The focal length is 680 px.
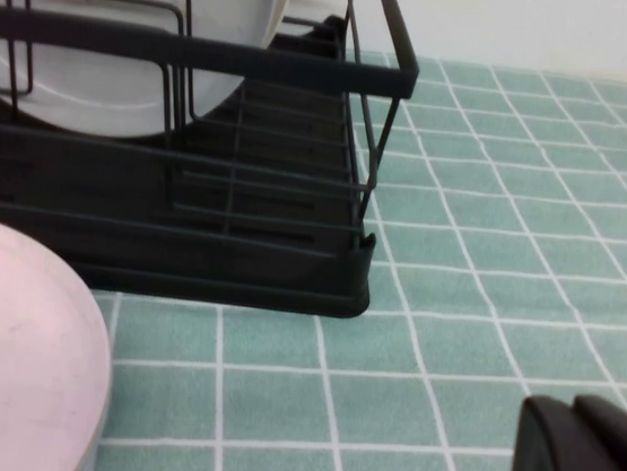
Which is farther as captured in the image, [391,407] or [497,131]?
[497,131]

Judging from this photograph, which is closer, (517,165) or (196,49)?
(196,49)

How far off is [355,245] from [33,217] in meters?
0.163

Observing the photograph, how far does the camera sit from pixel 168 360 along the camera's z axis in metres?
0.310

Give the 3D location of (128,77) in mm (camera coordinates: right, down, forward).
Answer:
(-104, -89, 383)

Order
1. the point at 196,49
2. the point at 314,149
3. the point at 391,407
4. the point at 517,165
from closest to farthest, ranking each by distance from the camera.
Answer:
the point at 196,49
the point at 391,407
the point at 314,149
the point at 517,165

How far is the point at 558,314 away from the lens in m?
0.397

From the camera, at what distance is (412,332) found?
0.359 m

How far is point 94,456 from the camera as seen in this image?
0.869 ft

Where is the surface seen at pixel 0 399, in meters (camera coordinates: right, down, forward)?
(-0.126, 0.066, 0.272)

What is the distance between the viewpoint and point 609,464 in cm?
8.9

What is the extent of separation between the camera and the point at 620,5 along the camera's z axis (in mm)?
635

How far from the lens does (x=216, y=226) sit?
35.8 centimetres

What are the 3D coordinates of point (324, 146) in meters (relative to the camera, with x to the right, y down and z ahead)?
(0.007, -0.058, 0.444)

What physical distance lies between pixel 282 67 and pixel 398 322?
0.156 m

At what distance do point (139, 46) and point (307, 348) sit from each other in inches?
6.28

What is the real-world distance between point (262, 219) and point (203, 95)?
8.0 centimetres

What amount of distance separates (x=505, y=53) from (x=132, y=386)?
0.501 m

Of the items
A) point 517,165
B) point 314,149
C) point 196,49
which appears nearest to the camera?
point 196,49

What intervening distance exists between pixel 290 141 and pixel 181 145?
0.268 feet

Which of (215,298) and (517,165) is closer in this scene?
(215,298)

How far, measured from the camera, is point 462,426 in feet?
1.046

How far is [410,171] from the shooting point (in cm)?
48.7
